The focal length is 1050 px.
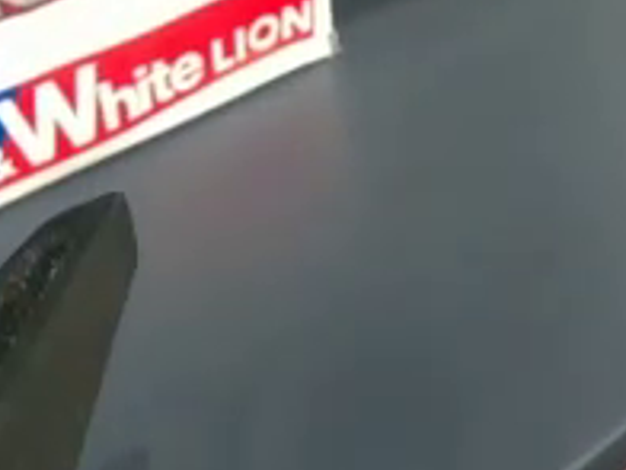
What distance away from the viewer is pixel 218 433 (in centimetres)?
19.3

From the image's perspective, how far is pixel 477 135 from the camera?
0.827 ft

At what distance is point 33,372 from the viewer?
102mm

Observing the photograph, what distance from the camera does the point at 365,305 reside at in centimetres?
21.3

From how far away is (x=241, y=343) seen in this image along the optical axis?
210 millimetres

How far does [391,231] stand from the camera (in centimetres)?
22.9

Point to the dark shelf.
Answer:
(490,250)

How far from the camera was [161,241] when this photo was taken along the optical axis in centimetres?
23.9

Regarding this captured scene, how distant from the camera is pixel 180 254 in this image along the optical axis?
0.234 m
